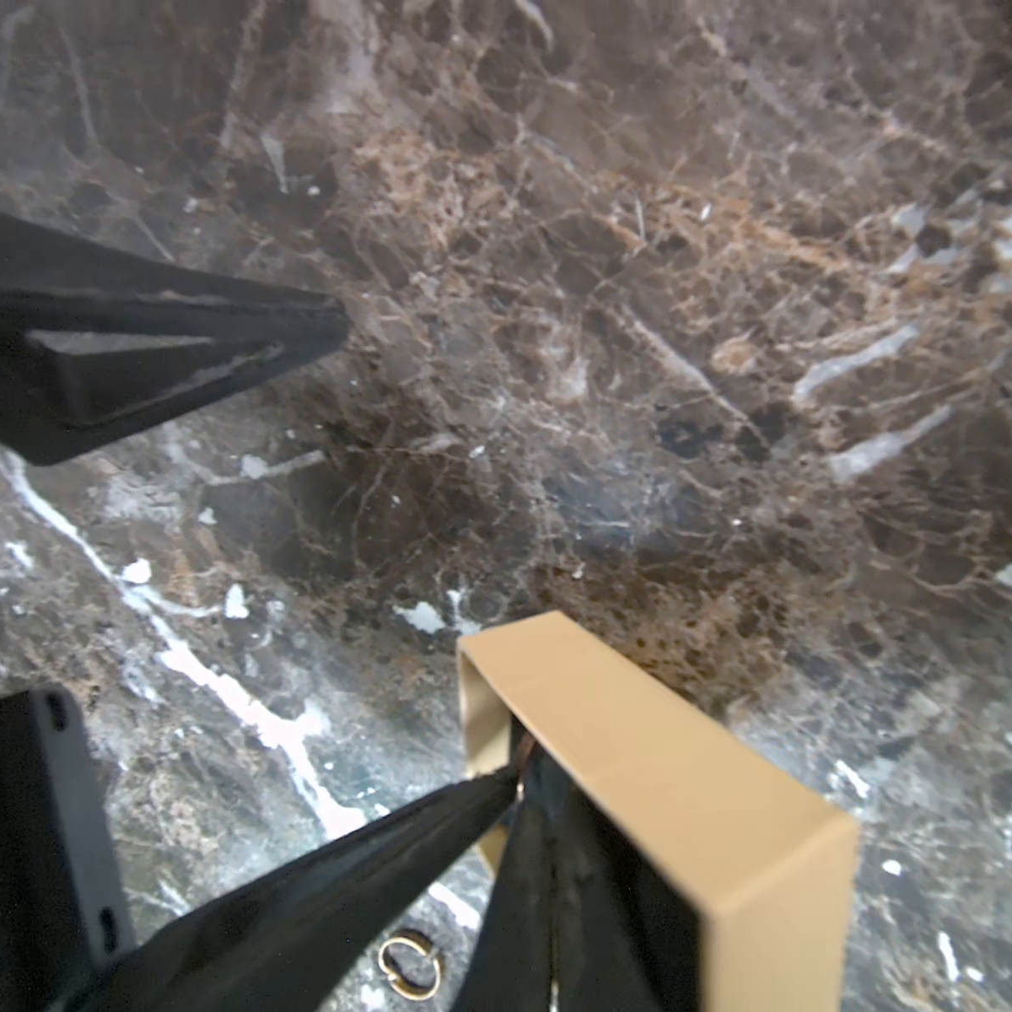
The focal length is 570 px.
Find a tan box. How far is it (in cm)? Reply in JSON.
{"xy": [750, 845], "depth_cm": 6.5}
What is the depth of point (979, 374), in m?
0.106
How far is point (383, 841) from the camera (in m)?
0.110
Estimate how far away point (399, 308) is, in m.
0.140
